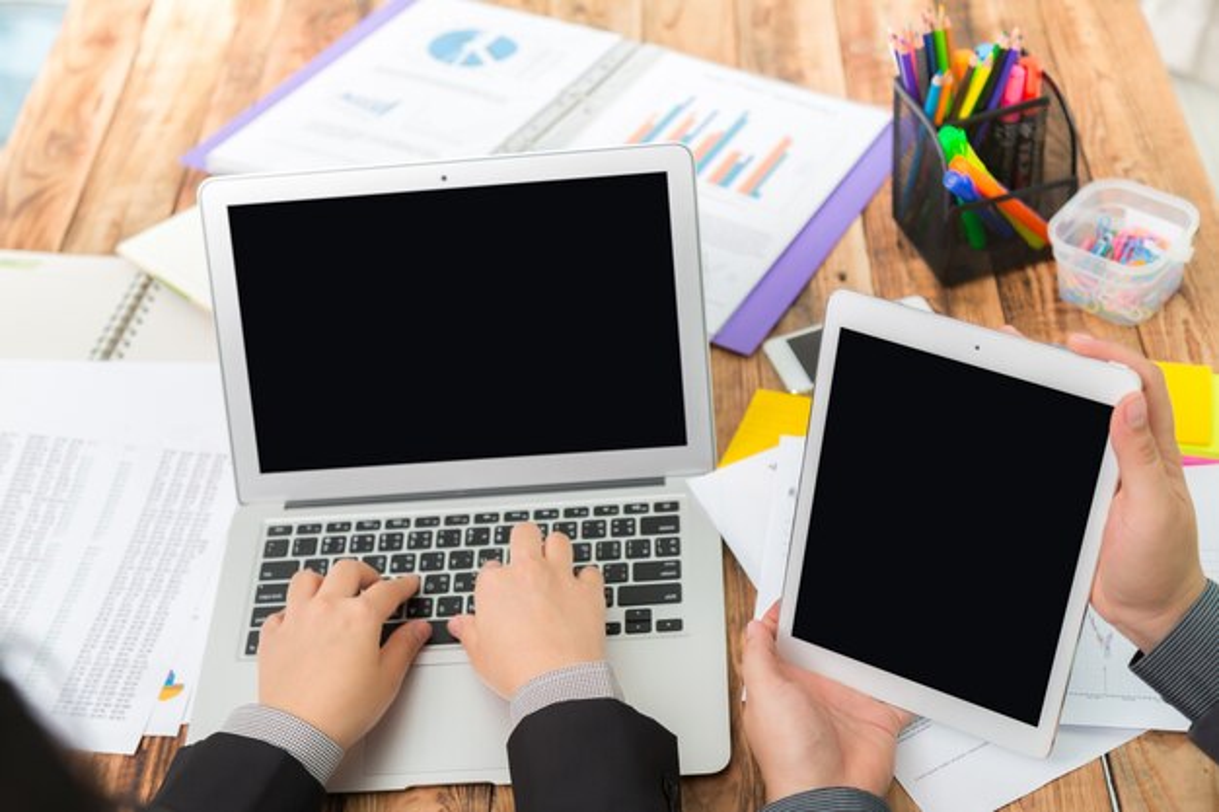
Okay, the tablet at [951, 516] versus the purple folder at [807, 250]: which one's closer to the camera? Reply in plain English.
Closer: the tablet
For my lab report, what is the width of the laptop at [468, 425] in centimetres? Reply in plain English.
I'd say 31 centimeters.
If you measured the laptop keyboard at [483, 540] with a tape, what would you get along its longest side in centimetres? Reply in plain English.
26 centimeters end to end.
What's the camera's distance to the laptop at [468, 425] in centimetres? Reply in plain English.
It's roughly 132 centimeters from the lens.
teleop here, will the tablet at [951, 516] fit between the pads at 7.6 centimeters open? Write 1 for yes and 0 for no.
0
Estimate the distance that separates the laptop keyboard at [483, 540] and the purple folder at [807, 250]. Give it in centimetres. Reply in plain English.
I'd say 36 centimeters.
